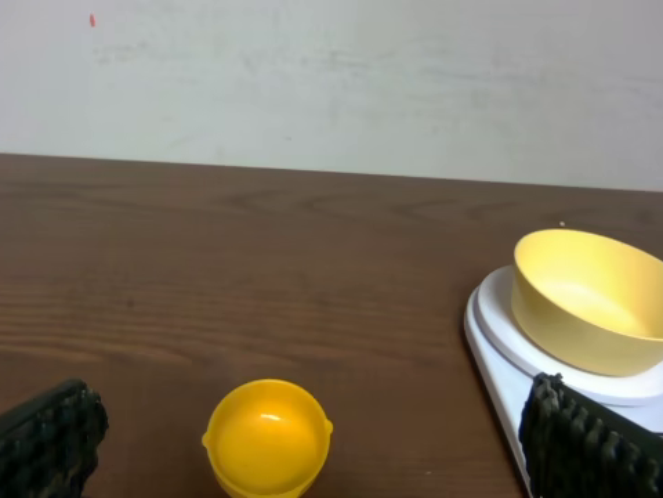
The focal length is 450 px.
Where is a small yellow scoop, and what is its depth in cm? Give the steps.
Location: (265, 437)
Endpoints: (203, 438), (329, 438)
Apparent size = 329 - 203 = 126 px
True size: about 6.7 cm
Depth = focal length * true size / apparent size = 450 * 6.7 / 126 = 23.9 cm
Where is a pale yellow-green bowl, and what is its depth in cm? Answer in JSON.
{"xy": [609, 310], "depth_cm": 33.8}
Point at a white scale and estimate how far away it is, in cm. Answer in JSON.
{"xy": [662, 399], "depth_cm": 28.7}
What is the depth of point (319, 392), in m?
0.301
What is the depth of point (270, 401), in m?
0.264
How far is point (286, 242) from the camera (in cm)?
45.6
